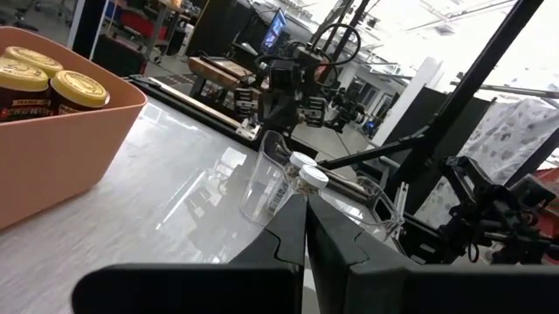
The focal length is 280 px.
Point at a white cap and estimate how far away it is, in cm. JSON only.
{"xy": [311, 174], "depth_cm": 40.5}
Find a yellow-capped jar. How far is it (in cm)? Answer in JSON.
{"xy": [79, 95], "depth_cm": 27.9}
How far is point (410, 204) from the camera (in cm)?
301.6
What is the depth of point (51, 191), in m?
0.26
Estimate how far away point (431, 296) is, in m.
0.04
